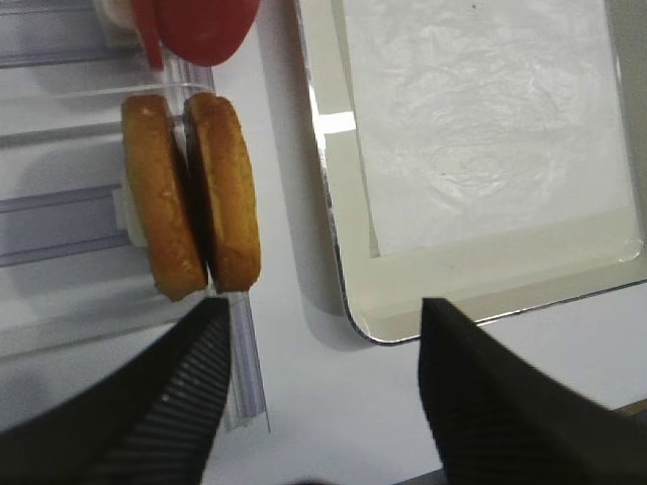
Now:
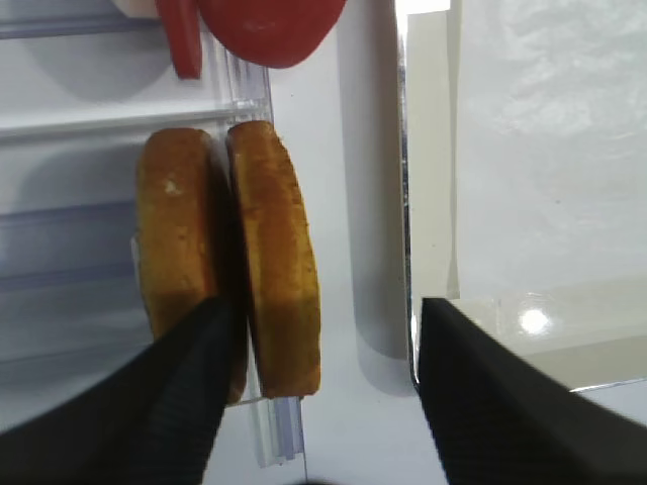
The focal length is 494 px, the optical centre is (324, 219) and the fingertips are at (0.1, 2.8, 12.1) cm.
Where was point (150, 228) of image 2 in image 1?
[133, 132]
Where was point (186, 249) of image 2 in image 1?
[158, 142]
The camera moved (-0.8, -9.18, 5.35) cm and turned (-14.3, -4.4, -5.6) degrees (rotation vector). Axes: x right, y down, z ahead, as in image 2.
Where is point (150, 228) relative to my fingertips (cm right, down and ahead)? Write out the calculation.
Same point in image 1: (133, 132)
Lens distortion: small
Without the rotation = (133, 132) rotated by (14.3, 4.4, 5.6) degrees = (178, -18)
Disparity in y = -18 - 228 = -246 px
Pixels from centre = -18 - 219 = -237 px
Depth = (focal length × move down - pixels from centre × move ahead) / disparity = (494 × (-9.18) - (-237) × 5.35) / (-246) = (-4534.92 - (-1267.95)) / (-246) = -3266.97 / (-246) = 13.3 cm
Right of the camera = (x - centre x) × depth / focal length = (150 - 324) × 13.3 / 494 = -4.7 cm
Down from the camera = (y - centre y) × depth / focal length = (228 - 219) × 13.3 / 494 = 0.2 cm
Offset = (right, down, depth) - fingertips = (-4.7, 0.2, 13.3) - (0.1, 2.8, 12.1) = (-4.8, -2.6, 1.2) cm
Between the fingers? no
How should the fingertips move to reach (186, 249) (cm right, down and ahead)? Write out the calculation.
Same point in image 1: (158, 142)
Lens distortion: small
Without the rotation = (158, 142) rotated by (14.3, 4.4, 5.6) degrees = (203, -4)
Disparity in y = -4 - 249 = -253 px
Pixels from centre = -4 - 219 = -223 px
Depth = (focal length × move down - pixels from centre × move ahead) / disparity = (494 × (-9.18) - (-223) × 5.35) / (-253) = (-4534.92 - (-1193.05)) / (-253) = -3341.87 / (-253) = 13.2 cm
Right of the camera = (x - centre x) × depth / focal length = (186 - 324) × 13.2 / 494 = -3.7 cm
Down from the camera = (y - centre y) × depth / focal length = (249 - 219) × 13.2 / 494 = 0.8 cm
Offset = (right, down, depth) - fingertips = (-3.7, 0.8, 13.2) - (0.1, 2.8, 12.1) = (-3.8, -2.0, 1.1) cm
Between the fingers? no
